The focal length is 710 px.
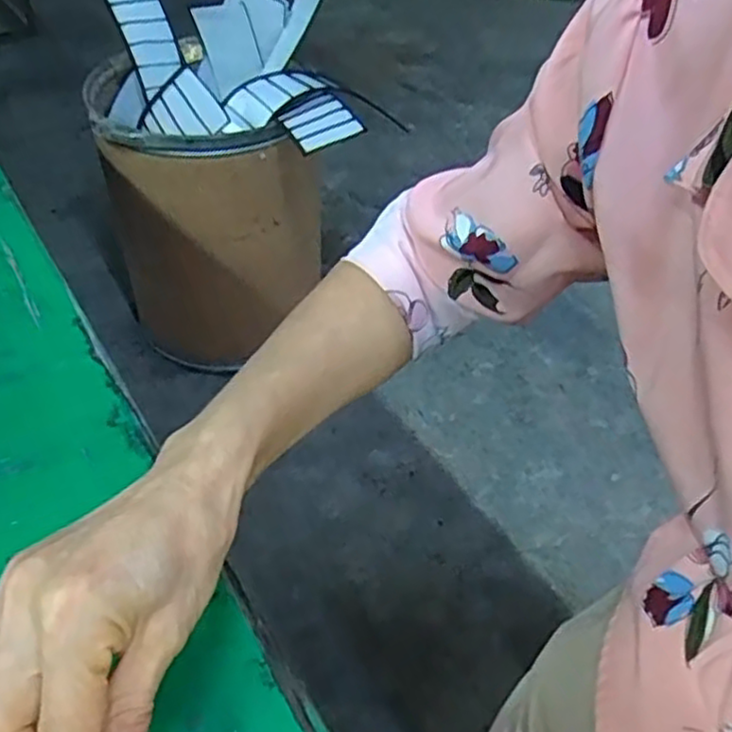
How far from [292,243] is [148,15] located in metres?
0.460

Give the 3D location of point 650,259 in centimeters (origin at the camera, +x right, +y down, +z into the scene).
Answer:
(10.7, -4.0, 26.6)

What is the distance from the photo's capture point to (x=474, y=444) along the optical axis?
1.277m

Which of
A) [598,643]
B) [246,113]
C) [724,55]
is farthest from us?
[246,113]

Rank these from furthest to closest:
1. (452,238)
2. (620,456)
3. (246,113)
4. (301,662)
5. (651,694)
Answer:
(620,456) > (246,113) > (301,662) > (651,694) > (452,238)

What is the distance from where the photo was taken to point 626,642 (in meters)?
0.401

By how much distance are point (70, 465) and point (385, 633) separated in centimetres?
74.7

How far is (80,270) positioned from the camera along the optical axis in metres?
1.704

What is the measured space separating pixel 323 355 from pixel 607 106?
0.511ft

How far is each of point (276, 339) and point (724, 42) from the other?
214mm

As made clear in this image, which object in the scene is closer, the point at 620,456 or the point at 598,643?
the point at 598,643

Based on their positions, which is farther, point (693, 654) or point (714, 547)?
point (693, 654)

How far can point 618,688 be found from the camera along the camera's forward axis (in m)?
0.386

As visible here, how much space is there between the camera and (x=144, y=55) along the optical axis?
1.226 metres

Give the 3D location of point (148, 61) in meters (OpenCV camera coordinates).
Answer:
(-0.381, -0.531, 1.235)

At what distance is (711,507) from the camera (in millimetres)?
239

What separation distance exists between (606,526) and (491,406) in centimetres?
30.0

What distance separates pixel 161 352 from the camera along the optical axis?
1389 millimetres

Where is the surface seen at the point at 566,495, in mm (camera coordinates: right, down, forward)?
(343, 221, 1212)

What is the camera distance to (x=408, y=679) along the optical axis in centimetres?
99.9

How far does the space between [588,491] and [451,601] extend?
1.064ft

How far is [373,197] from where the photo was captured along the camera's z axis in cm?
188.0

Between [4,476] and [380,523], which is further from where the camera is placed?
[380,523]
